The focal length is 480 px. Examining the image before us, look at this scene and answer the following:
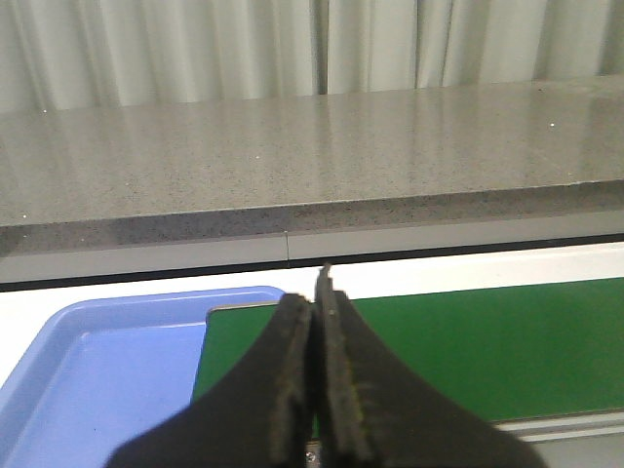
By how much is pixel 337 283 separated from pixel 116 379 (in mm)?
271

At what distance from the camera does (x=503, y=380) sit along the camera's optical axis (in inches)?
14.13

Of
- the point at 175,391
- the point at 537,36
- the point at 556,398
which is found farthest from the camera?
the point at 537,36

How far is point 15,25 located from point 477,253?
1098 mm

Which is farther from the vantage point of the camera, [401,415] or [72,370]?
[72,370]

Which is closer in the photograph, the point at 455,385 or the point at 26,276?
the point at 455,385

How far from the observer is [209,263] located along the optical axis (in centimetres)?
63.5

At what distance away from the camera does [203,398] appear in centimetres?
7.3

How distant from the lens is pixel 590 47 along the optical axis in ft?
3.830

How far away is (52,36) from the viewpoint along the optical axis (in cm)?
107.0

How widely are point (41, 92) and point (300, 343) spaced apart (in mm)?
1275

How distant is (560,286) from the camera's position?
0.452m

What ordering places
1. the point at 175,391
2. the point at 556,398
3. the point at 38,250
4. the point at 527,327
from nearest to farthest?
the point at 556,398 < the point at 527,327 < the point at 175,391 < the point at 38,250

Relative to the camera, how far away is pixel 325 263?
0.643m

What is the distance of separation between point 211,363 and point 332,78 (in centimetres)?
89.3

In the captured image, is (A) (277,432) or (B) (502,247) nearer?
(A) (277,432)

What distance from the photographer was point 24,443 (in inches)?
16.05

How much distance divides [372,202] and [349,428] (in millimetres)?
539

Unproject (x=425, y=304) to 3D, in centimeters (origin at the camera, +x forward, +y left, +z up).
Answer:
(44.3, -10.4, -8.5)

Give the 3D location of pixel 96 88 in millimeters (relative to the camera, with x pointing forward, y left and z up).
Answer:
(1163, 523, 300)

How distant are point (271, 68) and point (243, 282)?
691mm

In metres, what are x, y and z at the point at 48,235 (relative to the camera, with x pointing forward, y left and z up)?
(0.594, 0.326, -0.028)

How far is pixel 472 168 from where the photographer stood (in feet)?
2.203
